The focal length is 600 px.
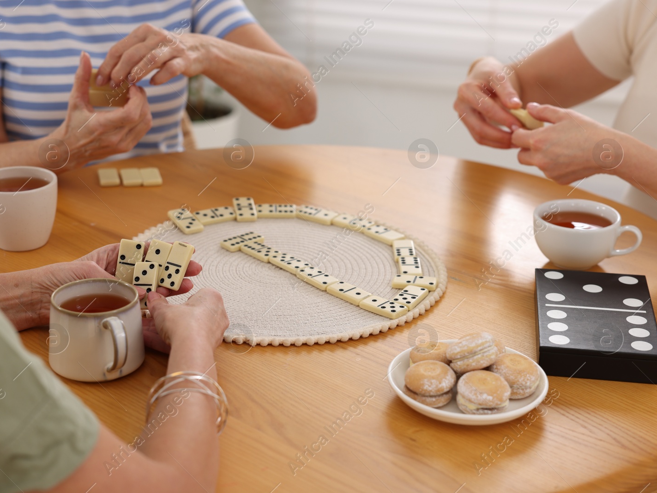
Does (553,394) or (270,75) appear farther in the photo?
(270,75)

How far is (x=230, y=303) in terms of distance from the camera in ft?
3.10

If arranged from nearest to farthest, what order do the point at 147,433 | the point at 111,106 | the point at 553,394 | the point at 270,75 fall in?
the point at 147,433 < the point at 553,394 < the point at 111,106 < the point at 270,75

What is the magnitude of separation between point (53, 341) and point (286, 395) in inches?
12.1

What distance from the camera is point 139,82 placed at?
5.27ft

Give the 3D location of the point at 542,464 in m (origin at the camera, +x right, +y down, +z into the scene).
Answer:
(0.23, 0.24, 0.66)

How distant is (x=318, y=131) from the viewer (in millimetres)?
3407

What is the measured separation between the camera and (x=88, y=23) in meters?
1.54

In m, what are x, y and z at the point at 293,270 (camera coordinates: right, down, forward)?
(-0.06, 0.04, 1.05)

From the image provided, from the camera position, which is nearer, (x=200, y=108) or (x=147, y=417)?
(x=147, y=417)

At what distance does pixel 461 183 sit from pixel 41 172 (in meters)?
0.94

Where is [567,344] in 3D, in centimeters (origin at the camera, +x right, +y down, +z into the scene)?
(32, 13, 80)

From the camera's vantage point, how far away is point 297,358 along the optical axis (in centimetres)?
83

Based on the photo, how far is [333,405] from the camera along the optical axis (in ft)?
2.43

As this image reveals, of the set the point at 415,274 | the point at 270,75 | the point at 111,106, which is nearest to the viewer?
the point at 415,274

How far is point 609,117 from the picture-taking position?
279cm

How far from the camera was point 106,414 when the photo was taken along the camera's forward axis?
0.72 meters

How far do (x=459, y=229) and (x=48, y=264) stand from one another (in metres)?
0.78

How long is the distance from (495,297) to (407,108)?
2294mm

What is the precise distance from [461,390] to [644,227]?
79cm

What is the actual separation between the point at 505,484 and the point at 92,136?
1.10m

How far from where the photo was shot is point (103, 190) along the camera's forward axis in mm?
1371

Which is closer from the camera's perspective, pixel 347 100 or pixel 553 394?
pixel 553 394
